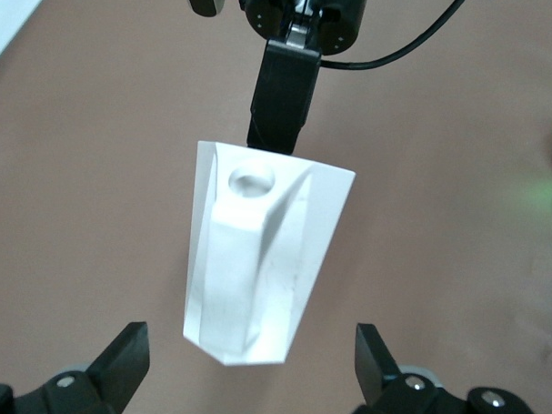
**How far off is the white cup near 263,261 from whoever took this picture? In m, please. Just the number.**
0.229

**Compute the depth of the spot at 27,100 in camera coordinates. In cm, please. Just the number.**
56.7

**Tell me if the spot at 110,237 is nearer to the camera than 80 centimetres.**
Yes

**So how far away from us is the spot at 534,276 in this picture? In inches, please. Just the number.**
24.0

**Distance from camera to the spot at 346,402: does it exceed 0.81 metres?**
No

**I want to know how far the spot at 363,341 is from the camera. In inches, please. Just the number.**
5.4

